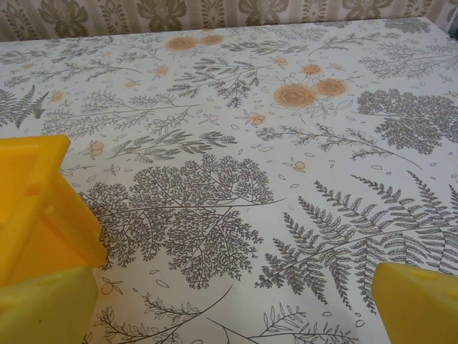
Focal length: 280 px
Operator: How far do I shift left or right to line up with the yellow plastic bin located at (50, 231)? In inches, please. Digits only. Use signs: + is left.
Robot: 3.4
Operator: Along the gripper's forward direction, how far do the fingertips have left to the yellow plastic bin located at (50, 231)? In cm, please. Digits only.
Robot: 3.6
